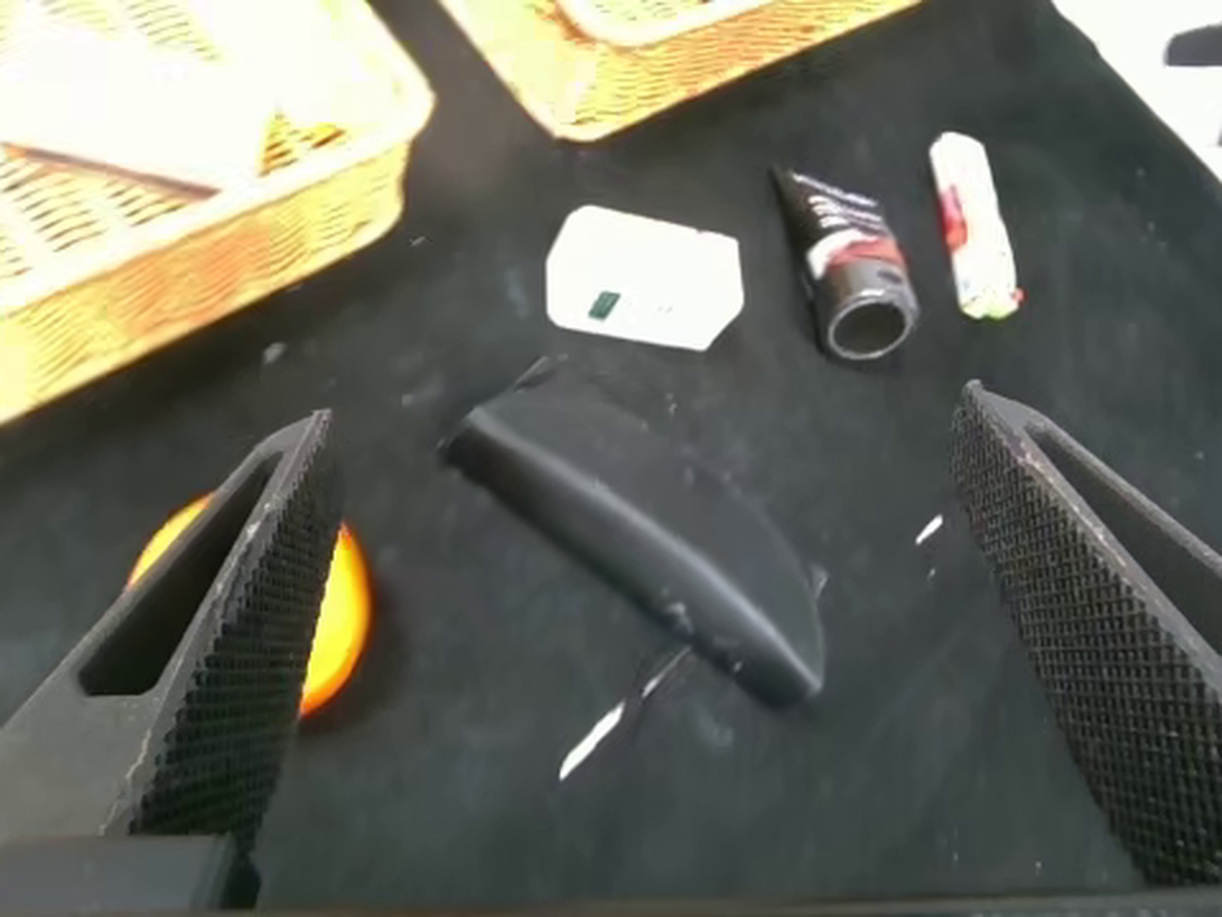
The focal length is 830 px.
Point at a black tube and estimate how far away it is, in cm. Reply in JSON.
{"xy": [854, 266], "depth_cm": 41.6}
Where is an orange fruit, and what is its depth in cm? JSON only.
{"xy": [344, 610], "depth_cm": 26.0}
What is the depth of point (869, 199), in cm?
48.2
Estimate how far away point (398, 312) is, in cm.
36.0
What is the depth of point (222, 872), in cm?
6.0
